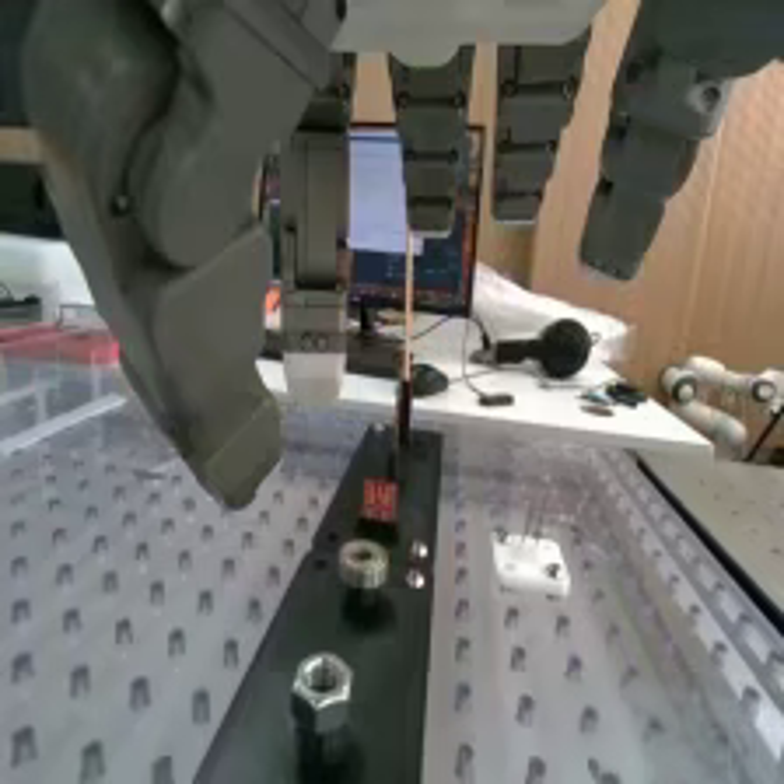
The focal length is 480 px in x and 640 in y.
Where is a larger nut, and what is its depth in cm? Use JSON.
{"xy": [323, 680], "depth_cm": 16.0}
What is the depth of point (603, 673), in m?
0.21
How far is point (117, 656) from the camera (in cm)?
19.3
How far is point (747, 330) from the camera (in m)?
2.56
